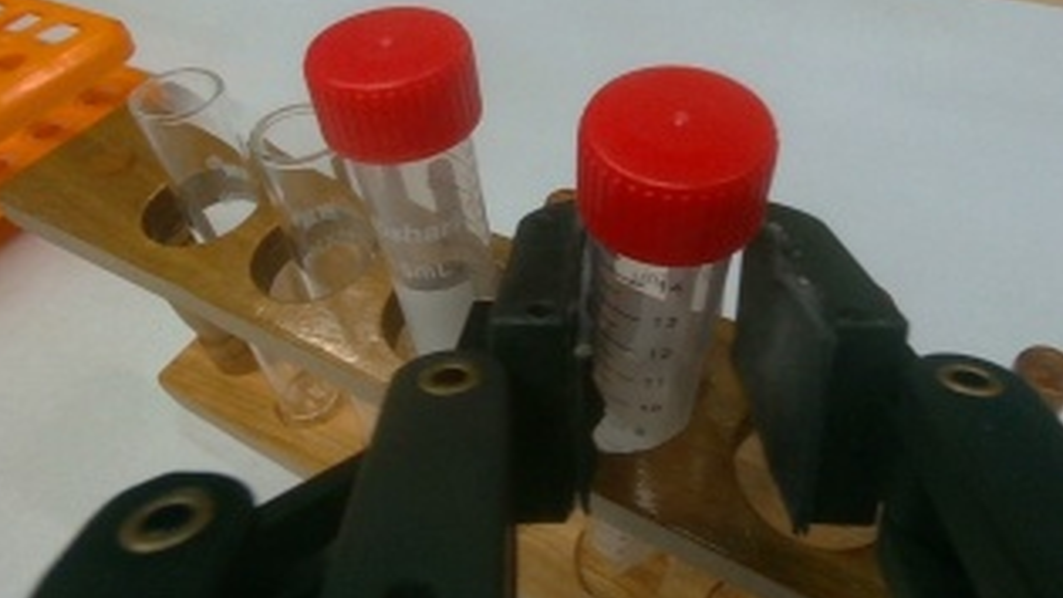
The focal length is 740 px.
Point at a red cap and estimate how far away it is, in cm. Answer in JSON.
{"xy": [676, 126], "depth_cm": 7.2}
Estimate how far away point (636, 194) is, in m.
0.068
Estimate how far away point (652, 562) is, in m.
0.156
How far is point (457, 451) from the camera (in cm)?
6.0
